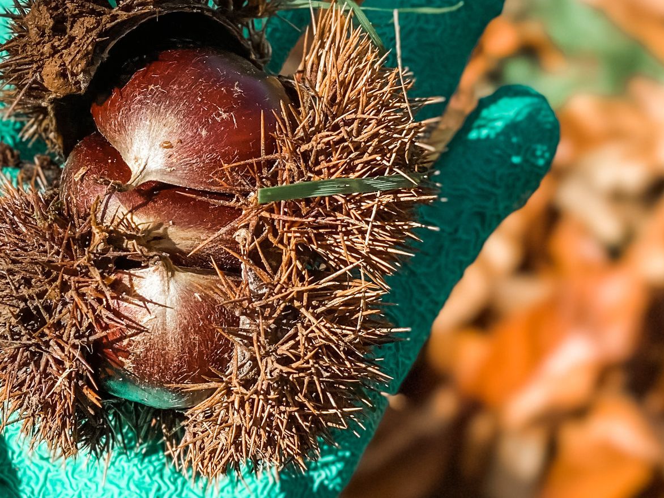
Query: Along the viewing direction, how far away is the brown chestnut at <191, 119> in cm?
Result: 24.0 centimetres.
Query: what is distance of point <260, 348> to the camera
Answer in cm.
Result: 23.7 centimetres.
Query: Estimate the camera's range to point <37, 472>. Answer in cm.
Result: 27.8 centimetres.
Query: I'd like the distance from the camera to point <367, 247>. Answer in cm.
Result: 23.8 centimetres.
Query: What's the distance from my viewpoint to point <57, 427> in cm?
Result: 24.8 centimetres.
